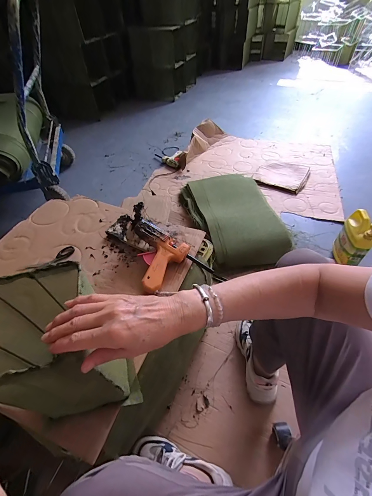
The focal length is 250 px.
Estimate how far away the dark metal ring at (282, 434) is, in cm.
65.9
